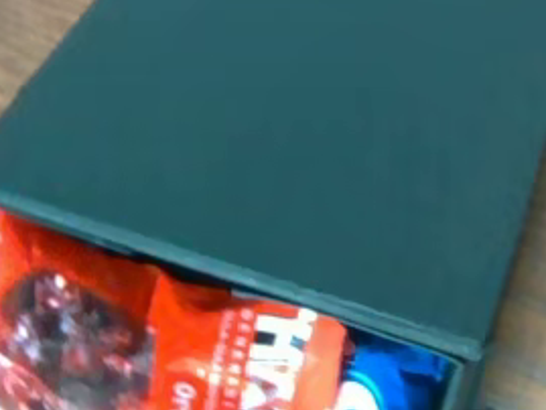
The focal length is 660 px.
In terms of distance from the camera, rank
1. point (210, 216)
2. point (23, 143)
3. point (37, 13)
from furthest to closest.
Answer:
1. point (37, 13)
2. point (23, 143)
3. point (210, 216)

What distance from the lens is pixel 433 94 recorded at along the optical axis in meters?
0.23

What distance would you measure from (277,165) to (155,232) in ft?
0.15

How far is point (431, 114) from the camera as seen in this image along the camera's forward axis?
0.23 meters

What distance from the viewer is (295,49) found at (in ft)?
0.84

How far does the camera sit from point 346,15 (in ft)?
0.86

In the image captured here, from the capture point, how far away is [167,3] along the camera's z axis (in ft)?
0.94

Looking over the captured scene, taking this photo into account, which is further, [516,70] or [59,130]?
[59,130]

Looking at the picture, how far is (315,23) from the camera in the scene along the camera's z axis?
26.2cm

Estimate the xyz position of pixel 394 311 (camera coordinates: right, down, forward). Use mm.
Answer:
(36, 31, 190)

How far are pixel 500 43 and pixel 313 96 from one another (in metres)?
0.07

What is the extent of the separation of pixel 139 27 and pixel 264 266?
131 millimetres

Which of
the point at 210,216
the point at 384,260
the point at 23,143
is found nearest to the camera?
the point at 384,260

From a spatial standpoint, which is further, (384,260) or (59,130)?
(59,130)

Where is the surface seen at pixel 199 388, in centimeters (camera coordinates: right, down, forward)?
(-2.5, 6.5, 23.5)

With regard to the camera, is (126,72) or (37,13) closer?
(126,72)

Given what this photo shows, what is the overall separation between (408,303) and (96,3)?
19.6cm

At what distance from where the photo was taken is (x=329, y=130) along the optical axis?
0.757 feet

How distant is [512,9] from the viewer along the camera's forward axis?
0.25m

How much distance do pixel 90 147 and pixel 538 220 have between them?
0.17m

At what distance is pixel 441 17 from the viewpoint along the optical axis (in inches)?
9.88

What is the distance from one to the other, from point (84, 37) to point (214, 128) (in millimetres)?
83

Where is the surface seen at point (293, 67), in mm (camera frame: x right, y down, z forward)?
(8, -52, 251)
